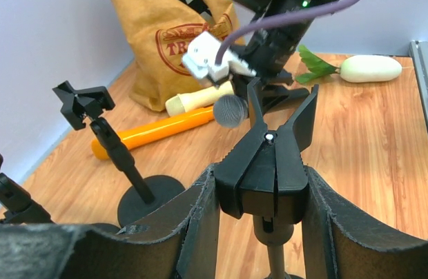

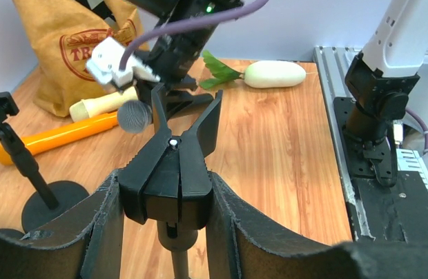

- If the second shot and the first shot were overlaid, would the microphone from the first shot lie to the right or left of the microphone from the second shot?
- Right
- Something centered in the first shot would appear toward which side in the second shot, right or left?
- Left
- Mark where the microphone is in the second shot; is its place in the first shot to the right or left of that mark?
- Right
